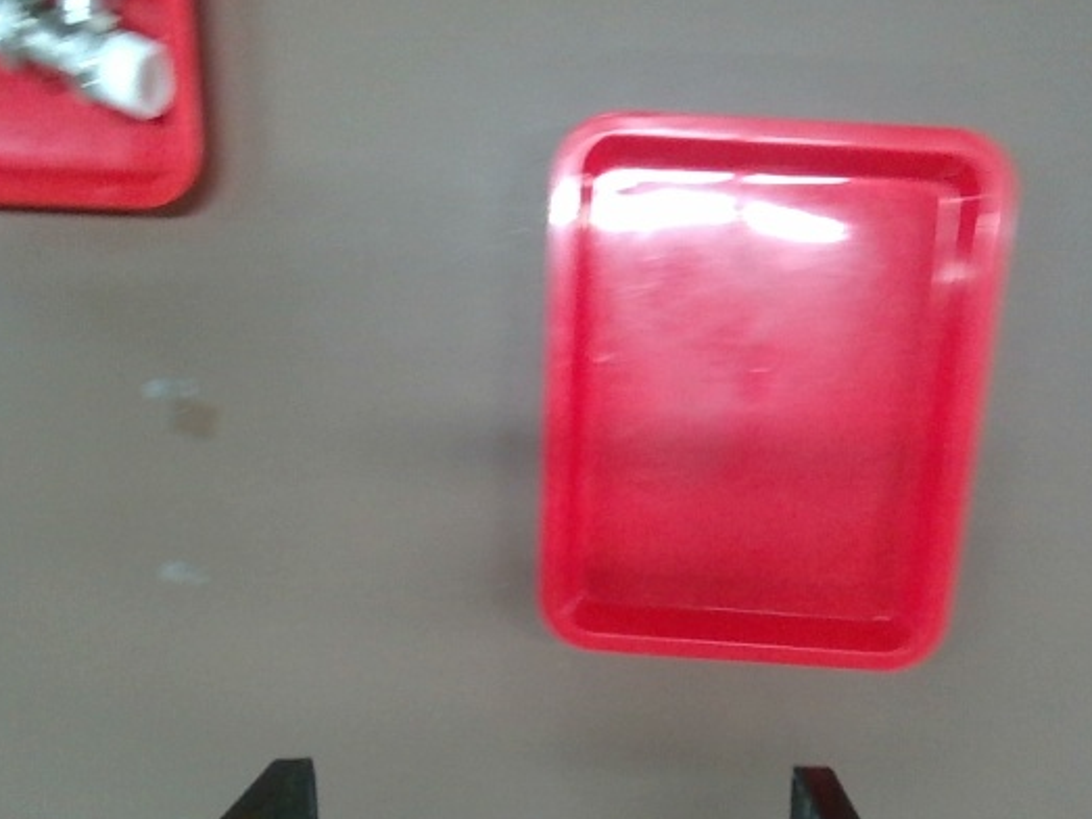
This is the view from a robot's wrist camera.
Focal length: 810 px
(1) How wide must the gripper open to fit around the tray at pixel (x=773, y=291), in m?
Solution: 0.27 meters
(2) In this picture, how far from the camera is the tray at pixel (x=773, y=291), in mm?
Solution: 505 millimeters
